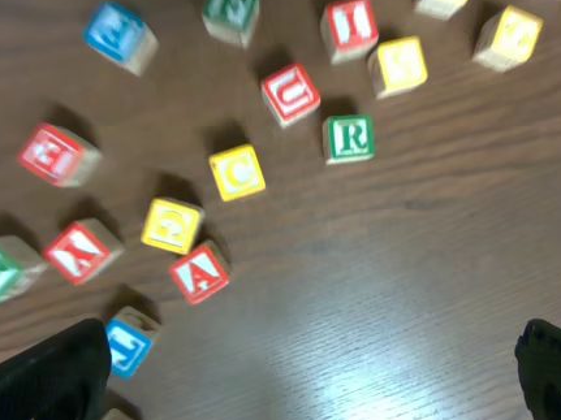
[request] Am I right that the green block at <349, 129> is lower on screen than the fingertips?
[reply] No.
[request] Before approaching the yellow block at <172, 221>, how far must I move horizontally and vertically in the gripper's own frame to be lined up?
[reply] You'd move 8.9 cm to the left and 6.4 cm down.
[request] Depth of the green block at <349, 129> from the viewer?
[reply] I'd estimate 28.6 cm.
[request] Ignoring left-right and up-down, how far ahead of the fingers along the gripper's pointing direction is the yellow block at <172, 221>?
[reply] Approx. 16.7 cm.
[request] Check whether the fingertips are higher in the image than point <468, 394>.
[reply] Yes.
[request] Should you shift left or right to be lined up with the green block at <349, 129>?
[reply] Should be right.
